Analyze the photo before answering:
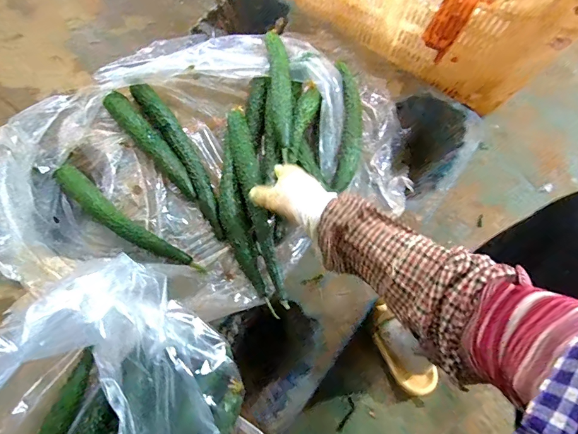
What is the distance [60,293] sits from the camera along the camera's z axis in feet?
0.891

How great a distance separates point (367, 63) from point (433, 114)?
16.2 cm

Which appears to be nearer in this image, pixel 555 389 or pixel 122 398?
pixel 555 389

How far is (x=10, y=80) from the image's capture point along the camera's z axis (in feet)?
2.157

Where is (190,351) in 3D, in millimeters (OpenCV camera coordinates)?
(-104, 141, 372)

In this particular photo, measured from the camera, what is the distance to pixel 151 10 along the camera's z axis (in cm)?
70.9

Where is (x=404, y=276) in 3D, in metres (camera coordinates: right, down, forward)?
(0.112, 0.058, 0.342)

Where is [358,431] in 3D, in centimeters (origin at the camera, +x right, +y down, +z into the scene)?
(12.4, 38.4, 63.2)

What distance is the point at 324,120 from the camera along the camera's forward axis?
0.601 metres

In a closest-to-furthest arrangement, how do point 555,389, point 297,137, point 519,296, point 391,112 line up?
point 555,389
point 519,296
point 297,137
point 391,112

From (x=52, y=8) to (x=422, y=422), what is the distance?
1.065 m

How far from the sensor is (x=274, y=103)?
57.1 cm

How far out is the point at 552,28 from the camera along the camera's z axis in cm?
59.9

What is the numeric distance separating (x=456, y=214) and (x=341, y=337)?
1.378 ft

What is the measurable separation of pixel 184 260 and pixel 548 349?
46.2 cm

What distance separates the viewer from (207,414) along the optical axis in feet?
1.087

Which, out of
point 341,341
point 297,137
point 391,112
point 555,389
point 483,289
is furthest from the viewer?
point 391,112

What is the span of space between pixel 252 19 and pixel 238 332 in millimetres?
666

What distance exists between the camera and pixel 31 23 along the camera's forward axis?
0.702 m

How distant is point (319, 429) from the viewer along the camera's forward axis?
62.3 cm

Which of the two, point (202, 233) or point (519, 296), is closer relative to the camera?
point (519, 296)

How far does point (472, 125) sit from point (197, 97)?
0.519 metres

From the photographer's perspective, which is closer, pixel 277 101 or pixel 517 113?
pixel 277 101
